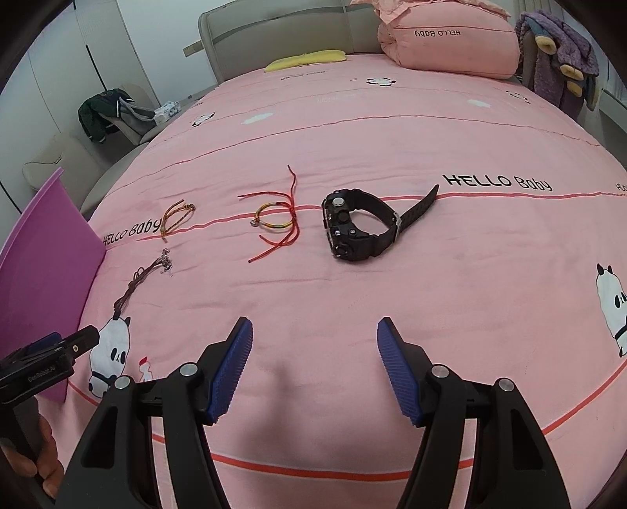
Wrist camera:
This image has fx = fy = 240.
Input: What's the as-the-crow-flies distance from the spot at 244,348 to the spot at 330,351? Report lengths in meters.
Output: 0.073
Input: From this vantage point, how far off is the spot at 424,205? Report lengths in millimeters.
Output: 214
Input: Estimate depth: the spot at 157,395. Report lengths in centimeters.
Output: 6.2
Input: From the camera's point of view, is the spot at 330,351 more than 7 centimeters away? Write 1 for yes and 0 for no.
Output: 1
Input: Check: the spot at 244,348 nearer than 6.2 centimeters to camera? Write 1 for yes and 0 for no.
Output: 0
